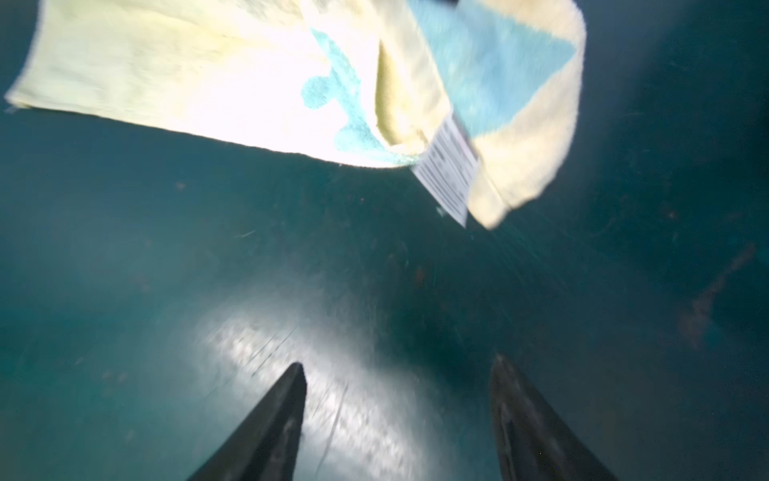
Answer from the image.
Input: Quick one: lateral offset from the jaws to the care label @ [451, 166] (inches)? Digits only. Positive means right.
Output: 1.4
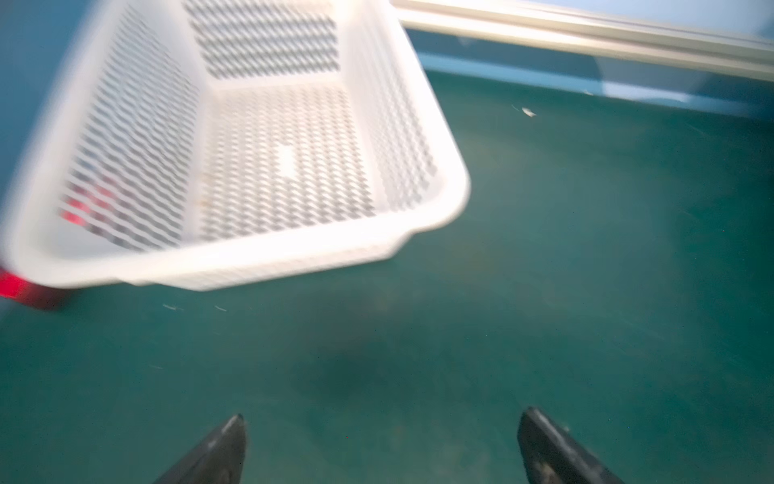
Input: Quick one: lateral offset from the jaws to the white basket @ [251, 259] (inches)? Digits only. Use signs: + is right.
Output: -2.8
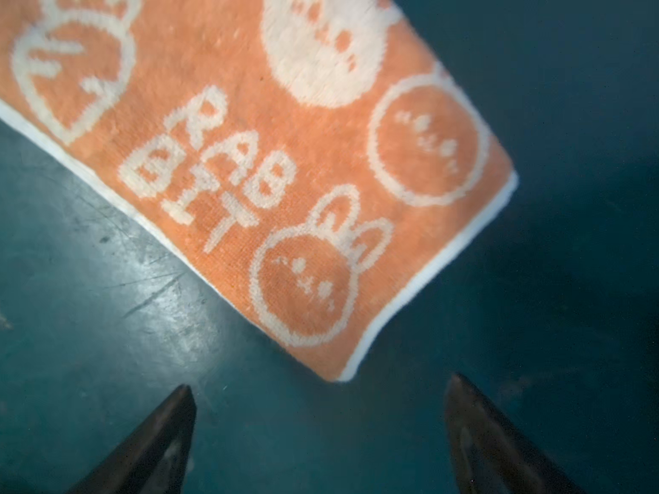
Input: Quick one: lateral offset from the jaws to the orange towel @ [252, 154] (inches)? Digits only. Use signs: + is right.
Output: -0.9
